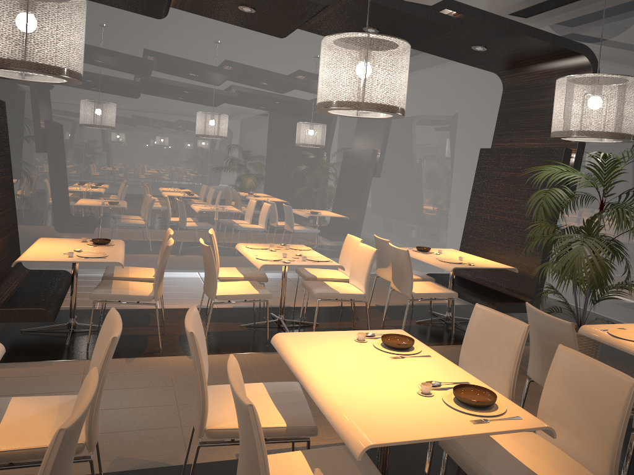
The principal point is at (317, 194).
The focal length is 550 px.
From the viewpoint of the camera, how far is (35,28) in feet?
9.57

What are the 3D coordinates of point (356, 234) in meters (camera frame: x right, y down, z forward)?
(0.58, 0.59, 8.06)

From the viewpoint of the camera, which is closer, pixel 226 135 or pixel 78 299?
pixel 78 299

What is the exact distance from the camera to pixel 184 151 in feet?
23.6

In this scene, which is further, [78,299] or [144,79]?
[144,79]

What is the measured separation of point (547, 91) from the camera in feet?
19.9

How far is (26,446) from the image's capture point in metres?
2.06

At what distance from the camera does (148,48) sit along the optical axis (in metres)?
6.94

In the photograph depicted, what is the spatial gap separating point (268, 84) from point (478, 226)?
11.0 ft

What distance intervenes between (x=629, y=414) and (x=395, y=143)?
626 centimetres

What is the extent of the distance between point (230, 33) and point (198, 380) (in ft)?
19.0

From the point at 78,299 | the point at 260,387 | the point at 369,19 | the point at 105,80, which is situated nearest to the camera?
the point at 260,387

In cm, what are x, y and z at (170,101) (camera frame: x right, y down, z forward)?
(-189, -121, 707)

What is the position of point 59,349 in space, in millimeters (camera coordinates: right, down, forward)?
(-2028, 1225, 4314)

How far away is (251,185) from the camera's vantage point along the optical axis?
7500 millimetres

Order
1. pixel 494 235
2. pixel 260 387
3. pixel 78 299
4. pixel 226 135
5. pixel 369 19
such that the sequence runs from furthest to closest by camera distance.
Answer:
pixel 226 135
pixel 494 235
pixel 78 299
pixel 369 19
pixel 260 387

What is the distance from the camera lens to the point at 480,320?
3123 millimetres

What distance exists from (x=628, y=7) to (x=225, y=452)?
21.5 ft

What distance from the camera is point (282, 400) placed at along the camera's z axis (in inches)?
103

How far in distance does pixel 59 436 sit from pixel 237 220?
239 inches

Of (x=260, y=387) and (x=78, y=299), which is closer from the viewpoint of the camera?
(x=260, y=387)

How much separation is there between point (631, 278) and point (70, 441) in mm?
6369

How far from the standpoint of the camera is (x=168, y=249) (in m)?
4.42
